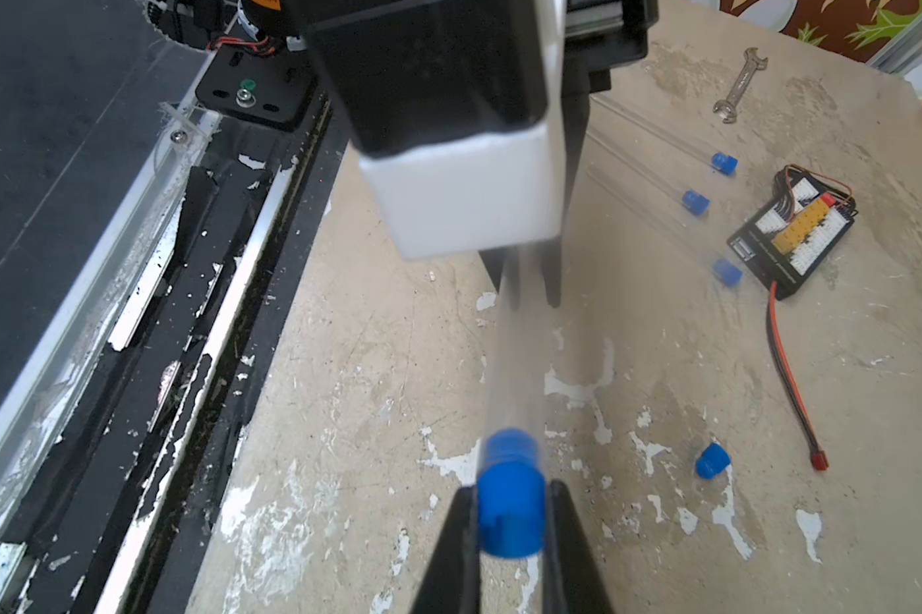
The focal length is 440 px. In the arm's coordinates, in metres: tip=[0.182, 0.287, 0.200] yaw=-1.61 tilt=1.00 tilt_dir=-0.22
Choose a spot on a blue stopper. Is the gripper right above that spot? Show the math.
Blue stopper: pixel (511, 514)
Spot straight below the gripper: (506, 513)
Offset right in the image ≈ -0.002 m
Offset up in the image ≈ 0.000 m
Image right, in the arm's axes = (cos(yaw), sin(yaw)) = (cos(-1.61), sin(-1.61)) = (-0.039, -0.999)
Image up, in the arm's axes = (-sin(yaw), cos(yaw)) = (0.999, -0.039)
Move = offset right × image right + offset up × image up = -0.002 × (-0.039, -0.999) + 0.000 × (0.999, -0.039) = (0.000, 0.002) m
Goal = tip + move = (0.182, 0.287) + (0.000, 0.002) = (0.182, 0.289) m
Distance to move = √(0.000² + 0.002²) = 0.002 m
Lined up (within 0.02 m)? 0.002 < 0.02, so yes
